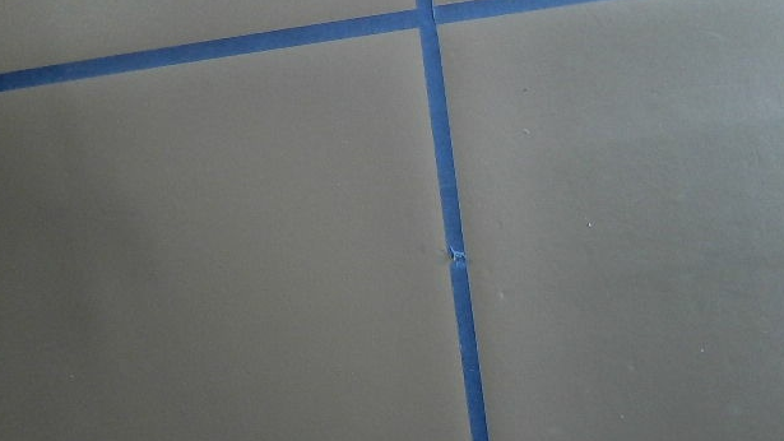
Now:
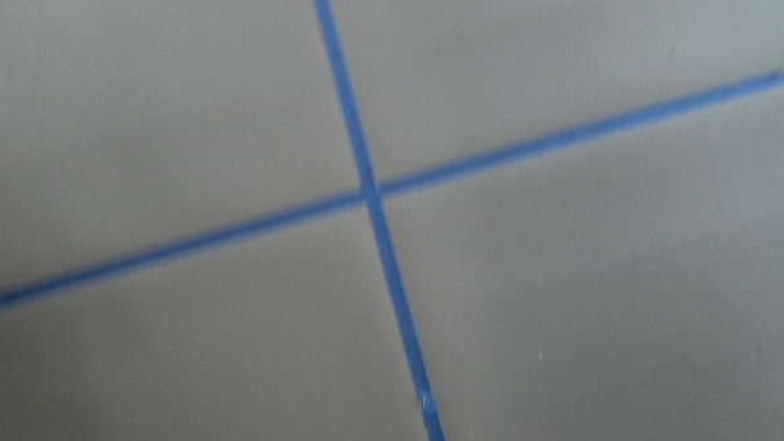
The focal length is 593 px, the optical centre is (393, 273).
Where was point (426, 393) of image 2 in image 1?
[458, 251]
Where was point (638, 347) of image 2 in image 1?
[696, 227]
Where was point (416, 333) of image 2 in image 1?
[456, 182]
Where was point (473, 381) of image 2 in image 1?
[511, 243]
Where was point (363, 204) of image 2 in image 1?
[417, 24]
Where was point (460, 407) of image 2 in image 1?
[493, 269]
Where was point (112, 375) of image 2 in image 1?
[109, 187]
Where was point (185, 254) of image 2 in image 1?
[203, 56]
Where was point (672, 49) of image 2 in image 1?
out of view
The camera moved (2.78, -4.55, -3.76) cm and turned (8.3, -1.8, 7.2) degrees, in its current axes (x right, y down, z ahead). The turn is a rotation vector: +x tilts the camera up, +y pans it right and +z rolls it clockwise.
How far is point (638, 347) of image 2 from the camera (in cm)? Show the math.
Same point in image 1: (696, 227)
Lens distortion: small
Corrected for the turn = (696, 227) rotated by (-8.3, 1.8, -7.2) degrees = (715, 274)
Parallax in x = 715 - 638 = 77 px
Pixels from centre = 715 - 393 = 322 px
Depth = (focal length · move right - pixels from centre · move ahead) / parallax = (593 · 2.78 - 322 · (-3.76)) / 77 = (1648.54 - (-1210.72)) / 77 = 2859.26 / 77 = 37.1 cm
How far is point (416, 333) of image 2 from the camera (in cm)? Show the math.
Same point in image 1: (456, 182)
Lens distortion: small
Corrected for the turn = (456, 182) rotated by (-8.3, 1.8, -7.2) degrees = (468, 260)
Parallax in y = 260 - 333 = -73 px
Pixels from centre = 260 - 273 = -13 px
Depth = (focal length · move down - pixels from centre · move ahead) / parallax = (593 · (-4.55) - (-13) · (-3.76)) / (-73) = (-2698.15 - 48.88) / (-73) = -2747.03 / (-73) = 37.6 cm
